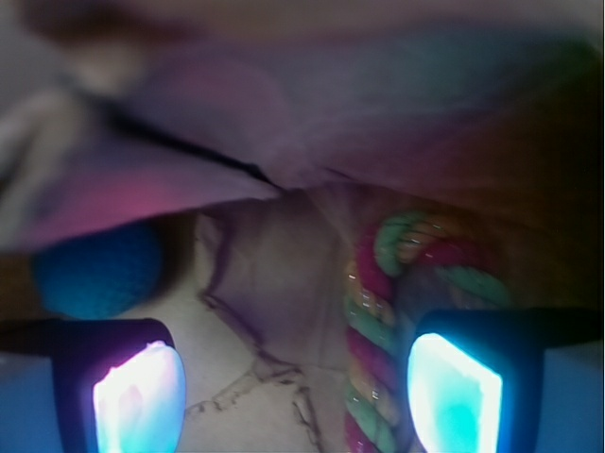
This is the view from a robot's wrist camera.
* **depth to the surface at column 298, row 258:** 117 mm
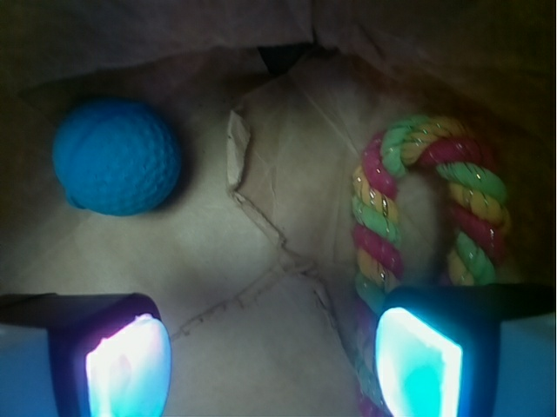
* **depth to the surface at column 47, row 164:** 107 mm
